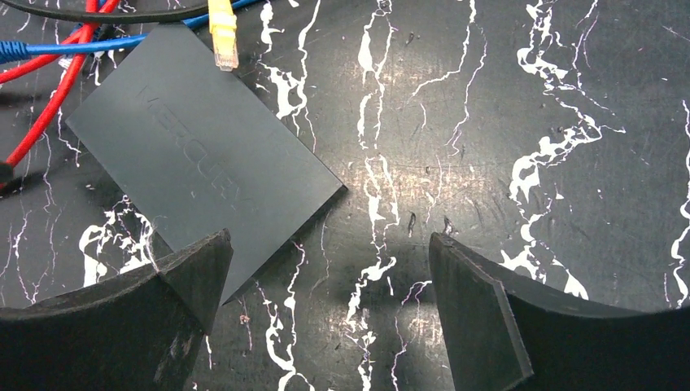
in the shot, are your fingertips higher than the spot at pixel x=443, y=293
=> yes
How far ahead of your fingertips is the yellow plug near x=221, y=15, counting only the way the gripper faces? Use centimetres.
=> 12.3 cm
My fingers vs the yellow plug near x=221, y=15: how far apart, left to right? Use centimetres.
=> left by 6.0 cm
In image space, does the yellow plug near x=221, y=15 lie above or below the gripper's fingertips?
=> above
